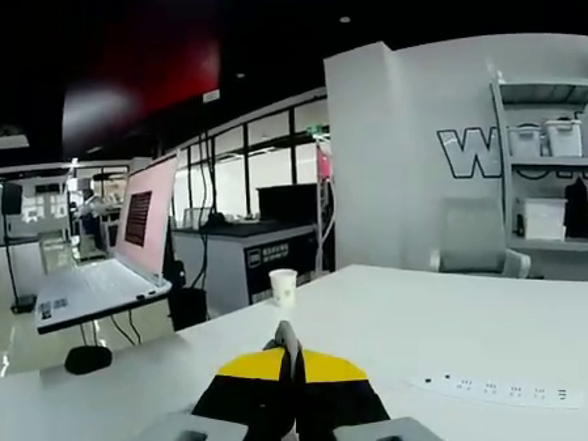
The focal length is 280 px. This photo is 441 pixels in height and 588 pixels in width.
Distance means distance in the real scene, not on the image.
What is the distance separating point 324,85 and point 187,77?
347.3cm

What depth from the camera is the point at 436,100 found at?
2.188 metres

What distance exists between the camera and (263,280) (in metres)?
2.302

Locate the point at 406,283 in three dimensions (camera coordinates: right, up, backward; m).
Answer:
(0.350, -0.194, -0.793)

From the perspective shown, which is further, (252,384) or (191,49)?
(191,49)

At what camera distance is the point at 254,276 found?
2.226 meters

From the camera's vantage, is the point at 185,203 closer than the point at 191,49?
No

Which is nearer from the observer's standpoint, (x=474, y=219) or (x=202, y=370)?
(x=202, y=370)

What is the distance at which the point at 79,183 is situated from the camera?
4867 mm

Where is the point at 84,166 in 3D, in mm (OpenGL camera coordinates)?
(-4897, 1287, -5022)

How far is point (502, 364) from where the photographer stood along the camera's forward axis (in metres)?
0.309

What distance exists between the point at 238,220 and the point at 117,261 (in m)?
2.643

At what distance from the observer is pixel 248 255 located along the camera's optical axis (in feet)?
7.183

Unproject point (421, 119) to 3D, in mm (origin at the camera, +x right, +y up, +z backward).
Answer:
(1214, 963, -2316)

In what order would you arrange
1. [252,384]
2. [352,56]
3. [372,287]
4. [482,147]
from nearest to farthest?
[252,384], [372,287], [482,147], [352,56]

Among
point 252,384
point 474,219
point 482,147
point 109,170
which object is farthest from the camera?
point 109,170

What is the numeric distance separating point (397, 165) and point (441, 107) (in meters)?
0.740

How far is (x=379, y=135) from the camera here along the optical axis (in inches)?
95.56

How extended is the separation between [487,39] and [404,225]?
2.094m

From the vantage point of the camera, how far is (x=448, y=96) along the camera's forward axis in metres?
2.109

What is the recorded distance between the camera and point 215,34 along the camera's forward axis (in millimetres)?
339

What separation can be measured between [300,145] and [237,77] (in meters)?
1.328

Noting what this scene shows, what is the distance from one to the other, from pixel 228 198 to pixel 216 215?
88.74 inches
